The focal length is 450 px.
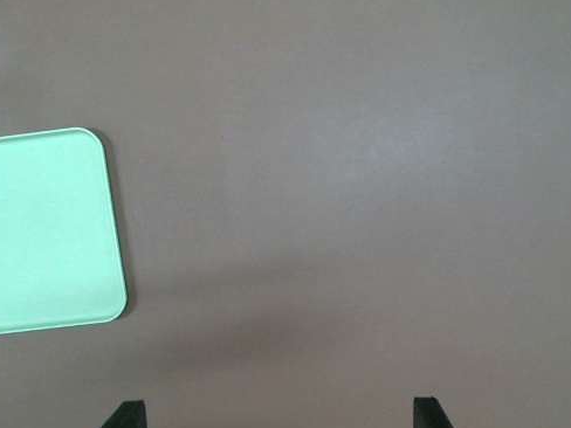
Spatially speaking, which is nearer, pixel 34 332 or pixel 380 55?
pixel 380 55

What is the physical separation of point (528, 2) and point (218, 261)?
52.6cm

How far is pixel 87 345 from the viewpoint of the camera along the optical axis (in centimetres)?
63.9

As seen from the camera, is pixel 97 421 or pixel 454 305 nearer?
pixel 454 305

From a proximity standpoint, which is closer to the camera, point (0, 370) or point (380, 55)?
point (380, 55)

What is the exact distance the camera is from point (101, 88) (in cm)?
62.5

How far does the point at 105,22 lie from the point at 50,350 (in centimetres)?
45.5

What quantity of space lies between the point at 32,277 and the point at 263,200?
34.0 centimetres

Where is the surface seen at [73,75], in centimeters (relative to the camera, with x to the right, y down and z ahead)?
(-28.2, -18.4, 62.7)

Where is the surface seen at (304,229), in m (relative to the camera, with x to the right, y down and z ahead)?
(0.027, 0.022, 0.610)

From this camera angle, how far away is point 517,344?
591mm

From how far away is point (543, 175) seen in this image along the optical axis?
0.58m

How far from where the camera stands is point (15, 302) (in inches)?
25.26

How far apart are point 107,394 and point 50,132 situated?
37.0 cm

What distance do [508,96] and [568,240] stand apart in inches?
8.17

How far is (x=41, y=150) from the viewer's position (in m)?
0.63

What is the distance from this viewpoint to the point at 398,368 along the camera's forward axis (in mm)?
605

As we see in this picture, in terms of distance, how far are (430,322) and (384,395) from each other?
0.12 m

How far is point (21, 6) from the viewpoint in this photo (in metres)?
0.63

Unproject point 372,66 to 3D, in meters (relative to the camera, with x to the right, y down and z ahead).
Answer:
(0.114, -0.192, 0.595)

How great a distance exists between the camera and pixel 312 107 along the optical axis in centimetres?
60.3
